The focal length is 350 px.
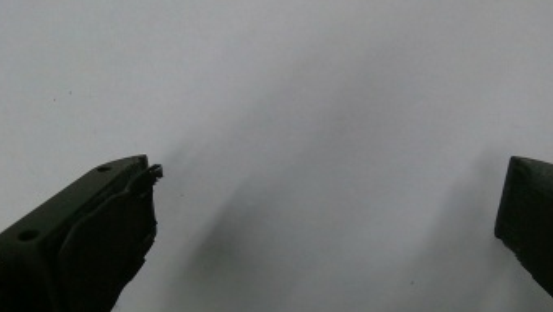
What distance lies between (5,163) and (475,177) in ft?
0.530

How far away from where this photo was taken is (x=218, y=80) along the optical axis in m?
0.128

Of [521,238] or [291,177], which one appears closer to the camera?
[521,238]

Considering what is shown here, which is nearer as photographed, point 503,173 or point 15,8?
point 503,173

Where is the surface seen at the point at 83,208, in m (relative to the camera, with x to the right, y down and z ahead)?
(-0.036, 0.010, 0.068)

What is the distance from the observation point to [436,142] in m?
0.107

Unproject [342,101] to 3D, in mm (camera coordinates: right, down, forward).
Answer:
(22, -18, 117)

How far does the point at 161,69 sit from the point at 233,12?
3.4 cm

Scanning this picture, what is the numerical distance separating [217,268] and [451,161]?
3.13 inches

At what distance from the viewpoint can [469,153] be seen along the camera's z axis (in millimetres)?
105

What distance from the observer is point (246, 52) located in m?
0.129

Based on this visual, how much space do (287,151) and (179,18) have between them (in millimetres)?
69

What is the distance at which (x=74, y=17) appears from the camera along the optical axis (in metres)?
0.148

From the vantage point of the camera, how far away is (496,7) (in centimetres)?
11.6

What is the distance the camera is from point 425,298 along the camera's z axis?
96 mm

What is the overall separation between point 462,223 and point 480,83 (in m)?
0.046

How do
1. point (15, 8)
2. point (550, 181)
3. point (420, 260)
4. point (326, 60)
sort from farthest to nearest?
point (15, 8) → point (326, 60) → point (420, 260) → point (550, 181)

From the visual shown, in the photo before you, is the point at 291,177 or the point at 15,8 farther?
the point at 15,8

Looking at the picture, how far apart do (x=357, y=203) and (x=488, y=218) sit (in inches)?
1.51

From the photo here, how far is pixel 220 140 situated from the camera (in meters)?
0.121

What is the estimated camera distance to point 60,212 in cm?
6.6

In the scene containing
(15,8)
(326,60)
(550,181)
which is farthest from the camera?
(15,8)

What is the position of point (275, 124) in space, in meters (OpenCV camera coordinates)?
(0.000, -0.011, 0.119)
